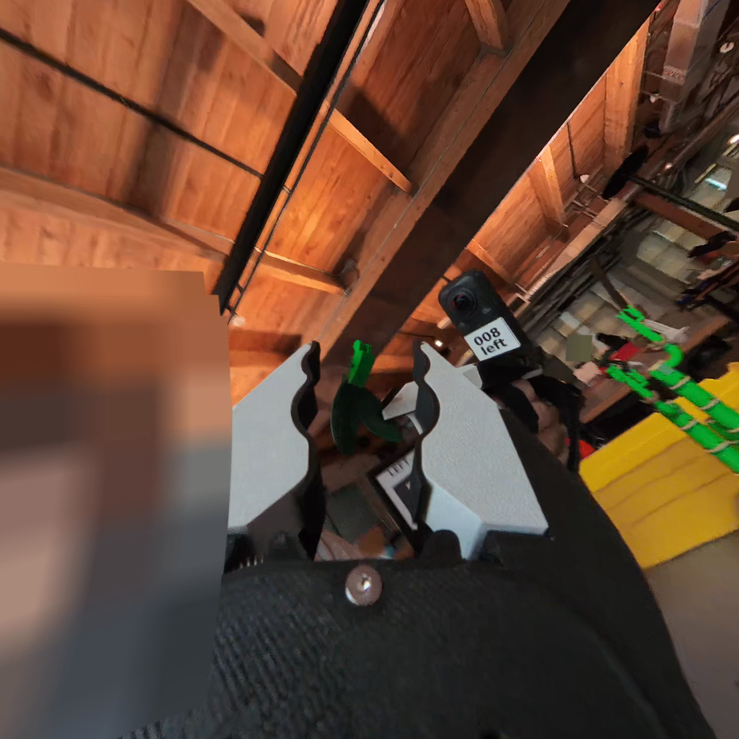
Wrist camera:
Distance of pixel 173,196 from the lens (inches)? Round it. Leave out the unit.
86
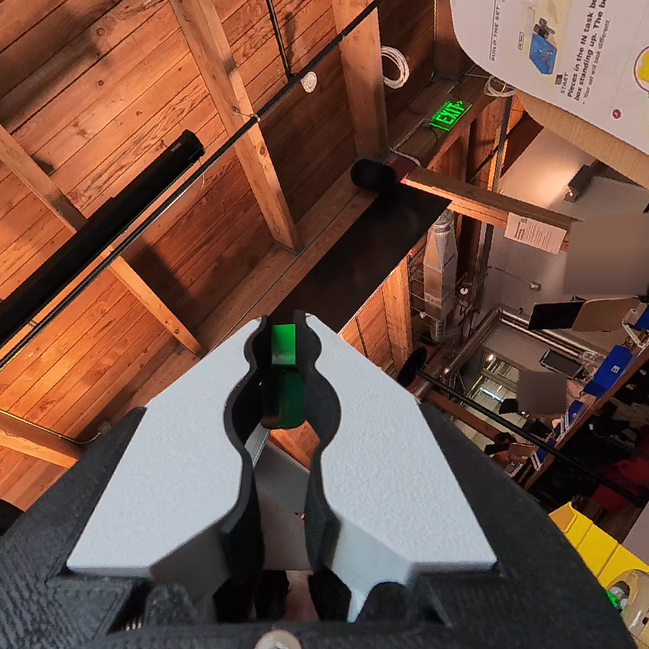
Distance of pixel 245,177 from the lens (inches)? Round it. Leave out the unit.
134
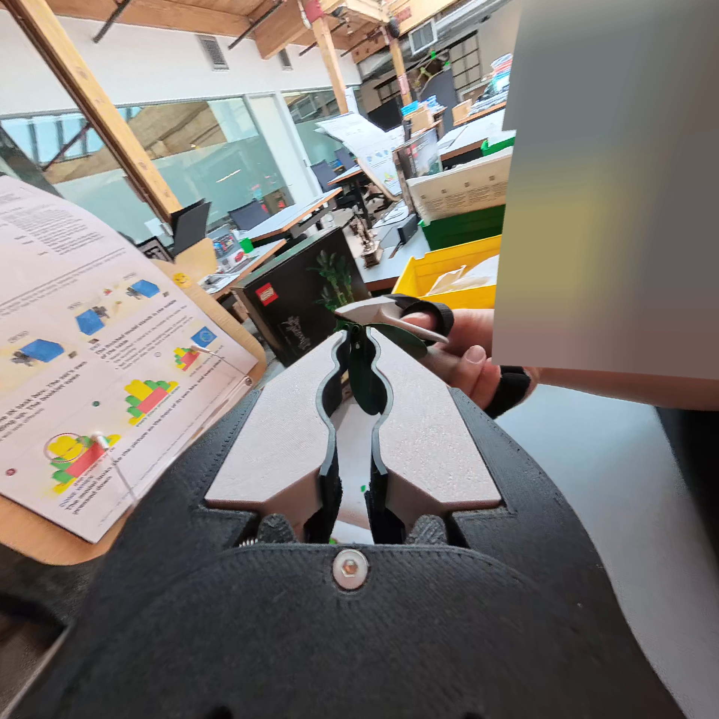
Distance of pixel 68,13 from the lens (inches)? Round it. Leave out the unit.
126
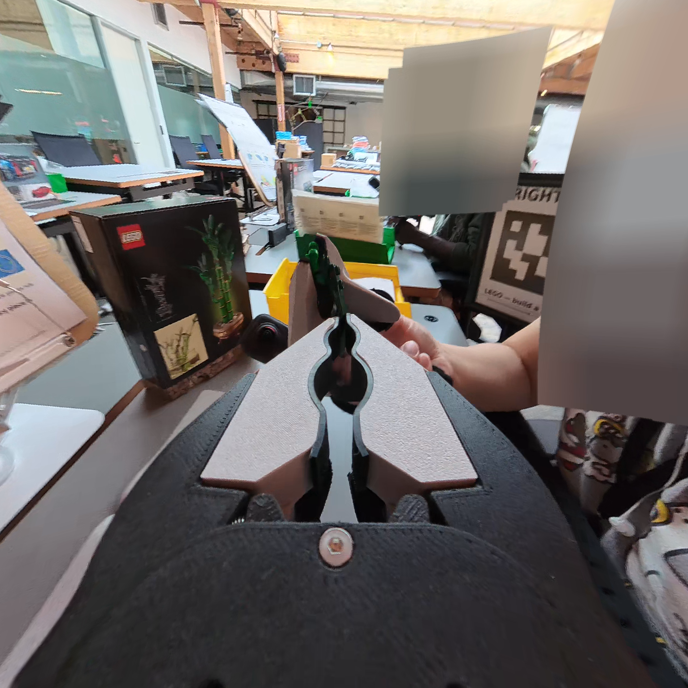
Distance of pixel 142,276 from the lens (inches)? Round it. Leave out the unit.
14
